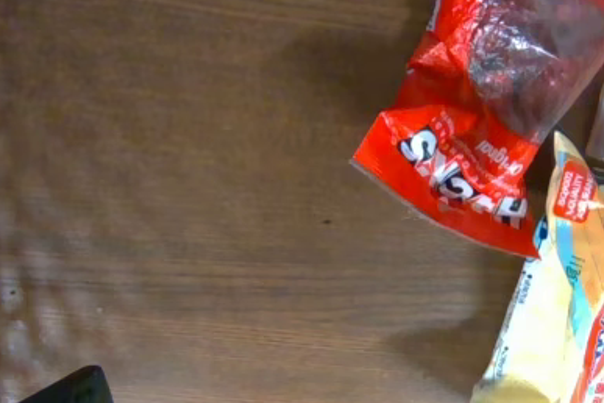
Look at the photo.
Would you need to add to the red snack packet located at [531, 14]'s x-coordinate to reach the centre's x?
No.
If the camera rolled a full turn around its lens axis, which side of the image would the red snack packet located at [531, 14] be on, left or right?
Right.
